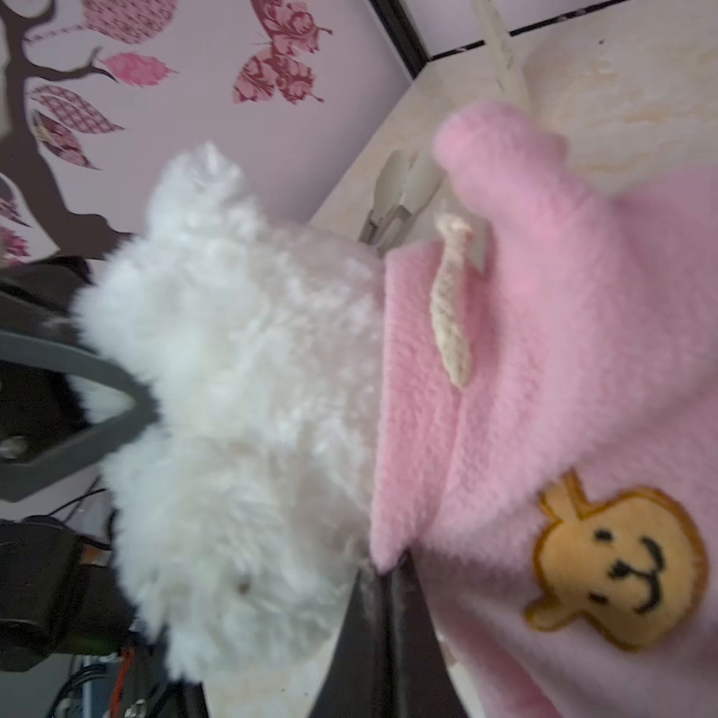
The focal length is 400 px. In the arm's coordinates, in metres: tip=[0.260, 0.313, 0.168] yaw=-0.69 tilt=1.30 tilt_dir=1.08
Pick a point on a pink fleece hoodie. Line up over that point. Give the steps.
Pink fleece hoodie: pixel (619, 497)
Going straight down, the gripper lands at: (380, 570)
Offset right in the image ≈ 0.054 m
Offset up in the image ≈ 0.004 m
Image right, in the arm's axes = (cos(yaw), sin(yaw)) = (cos(-0.69), sin(-0.69)) = (0.771, -0.637)
Image up, in the arm's axes = (-sin(yaw), cos(yaw)) = (0.637, 0.771)
Move = offset right × image right + offset up × image up = 0.054 × (0.771, -0.637) + 0.004 × (0.637, 0.771) = (0.044, -0.031) m
New position = tip + move = (0.260, 0.313) + (0.044, -0.031) = (0.304, 0.282) m
Distance to move = √(0.044² + (-0.031)²) = 0.054 m
Lined up already (within 0.02 m)? 0.054 ≥ 0.02, so no
